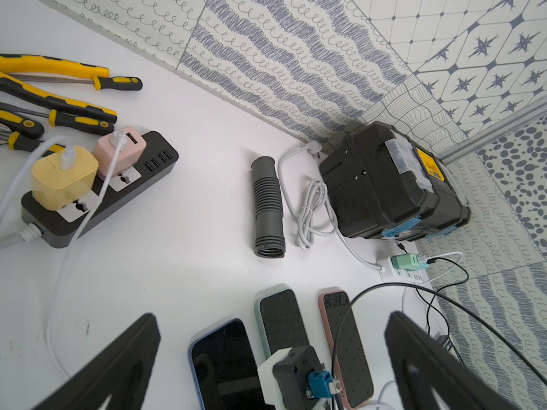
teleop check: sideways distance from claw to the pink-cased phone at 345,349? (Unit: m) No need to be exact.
From here, 0.11 metres to the right.
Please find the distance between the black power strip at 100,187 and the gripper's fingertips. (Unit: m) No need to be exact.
Distance is 0.24 metres.
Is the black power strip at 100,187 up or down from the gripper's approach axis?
Go down.
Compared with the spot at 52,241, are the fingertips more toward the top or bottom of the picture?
The fingertips are closer to the bottom edge than the spot at 52,241.
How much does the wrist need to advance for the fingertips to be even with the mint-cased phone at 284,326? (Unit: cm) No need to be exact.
About 15 centimetres.
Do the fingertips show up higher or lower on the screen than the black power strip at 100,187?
In the photo, the fingertips appear lower than the black power strip at 100,187.
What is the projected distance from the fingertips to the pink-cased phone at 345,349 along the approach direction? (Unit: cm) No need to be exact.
16 centimetres or so.
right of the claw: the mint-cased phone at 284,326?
Yes.
